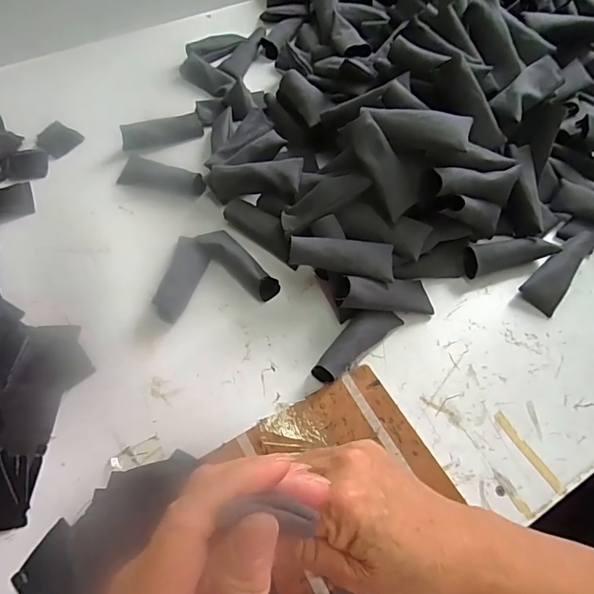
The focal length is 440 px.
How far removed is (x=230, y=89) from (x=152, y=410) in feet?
1.45

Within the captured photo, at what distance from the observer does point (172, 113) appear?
24.55 inches

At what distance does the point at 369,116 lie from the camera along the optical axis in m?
0.42

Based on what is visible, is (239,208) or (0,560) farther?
(239,208)

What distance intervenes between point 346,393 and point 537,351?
0.675 feet

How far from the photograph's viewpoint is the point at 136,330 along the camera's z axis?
44.5 cm

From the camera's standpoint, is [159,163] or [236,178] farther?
[159,163]

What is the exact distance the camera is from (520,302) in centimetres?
47.3

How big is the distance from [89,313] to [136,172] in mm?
201

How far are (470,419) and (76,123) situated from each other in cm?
61.3

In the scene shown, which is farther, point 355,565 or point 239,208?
point 239,208

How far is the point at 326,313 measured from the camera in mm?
462

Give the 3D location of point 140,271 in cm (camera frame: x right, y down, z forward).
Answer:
(-17.4, -2.8, 48.7)

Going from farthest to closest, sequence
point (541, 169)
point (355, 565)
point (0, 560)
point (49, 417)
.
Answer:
point (541, 169), point (49, 417), point (0, 560), point (355, 565)

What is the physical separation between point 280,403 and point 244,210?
225mm

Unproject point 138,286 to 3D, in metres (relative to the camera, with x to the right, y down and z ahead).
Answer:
(-0.172, -0.011, 0.475)

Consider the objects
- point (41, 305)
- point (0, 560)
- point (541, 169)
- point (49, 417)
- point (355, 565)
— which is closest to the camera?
point (355, 565)

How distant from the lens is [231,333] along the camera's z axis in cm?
44.6

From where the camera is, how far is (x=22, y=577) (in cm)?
33.5

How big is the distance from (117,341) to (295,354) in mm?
179

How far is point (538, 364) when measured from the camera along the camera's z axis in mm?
439

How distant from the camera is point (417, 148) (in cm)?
43.3

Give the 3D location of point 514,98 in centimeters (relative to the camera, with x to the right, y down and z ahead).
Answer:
(23.4, -21.3, 47.0)
